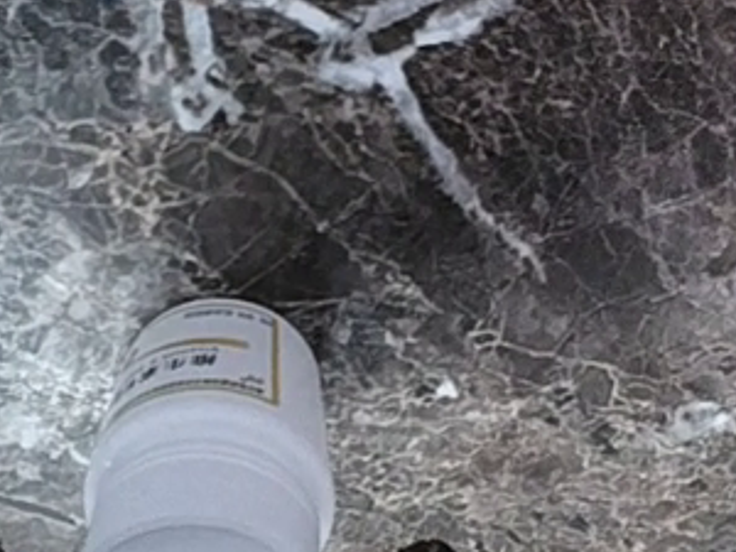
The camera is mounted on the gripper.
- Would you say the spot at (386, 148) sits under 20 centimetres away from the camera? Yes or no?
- Yes.
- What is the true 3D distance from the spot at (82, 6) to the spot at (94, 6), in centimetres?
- 0.2 centimetres.
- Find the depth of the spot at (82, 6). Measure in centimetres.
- 12.0 centimetres.
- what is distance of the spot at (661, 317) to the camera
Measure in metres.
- 0.152 metres.
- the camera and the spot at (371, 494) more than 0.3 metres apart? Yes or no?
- No.
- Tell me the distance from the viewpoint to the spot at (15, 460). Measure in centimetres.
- 14.7 centimetres.
